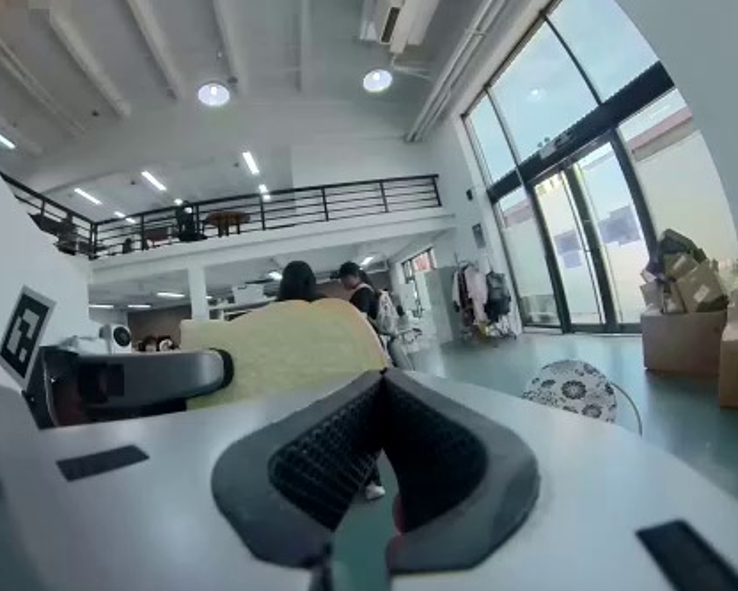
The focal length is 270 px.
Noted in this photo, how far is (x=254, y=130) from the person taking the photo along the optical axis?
491.8cm

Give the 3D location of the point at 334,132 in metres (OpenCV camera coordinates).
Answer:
(-0.788, -3.480, 5.062)

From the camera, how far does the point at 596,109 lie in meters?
2.009

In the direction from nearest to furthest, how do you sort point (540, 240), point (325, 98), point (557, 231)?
point (557, 231), point (540, 240), point (325, 98)

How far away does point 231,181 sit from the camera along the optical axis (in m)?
6.823

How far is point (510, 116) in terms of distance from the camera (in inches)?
133.67

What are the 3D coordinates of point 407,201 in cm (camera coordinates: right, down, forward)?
(80.6, -196.7, 536.0)

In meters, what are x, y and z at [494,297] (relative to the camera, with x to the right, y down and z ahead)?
(1.915, 0.074, 3.925)

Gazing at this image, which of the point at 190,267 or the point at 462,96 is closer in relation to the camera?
the point at 462,96

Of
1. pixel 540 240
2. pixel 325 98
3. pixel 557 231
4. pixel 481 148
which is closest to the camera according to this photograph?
pixel 557 231

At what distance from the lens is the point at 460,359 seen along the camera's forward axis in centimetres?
400.9

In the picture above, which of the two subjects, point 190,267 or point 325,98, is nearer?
point 190,267

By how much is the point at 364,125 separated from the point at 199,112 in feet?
12.736

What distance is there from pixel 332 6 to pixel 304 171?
3.146m

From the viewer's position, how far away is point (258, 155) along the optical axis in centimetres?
579.9

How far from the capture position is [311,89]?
4594mm

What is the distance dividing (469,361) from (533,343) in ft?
3.275

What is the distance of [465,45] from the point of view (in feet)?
9.232

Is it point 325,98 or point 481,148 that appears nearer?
point 481,148

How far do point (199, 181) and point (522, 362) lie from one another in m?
8.484

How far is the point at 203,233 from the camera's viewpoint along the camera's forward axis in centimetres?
488.8

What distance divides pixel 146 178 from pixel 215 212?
326.7 centimetres

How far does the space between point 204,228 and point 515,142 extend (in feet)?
20.010
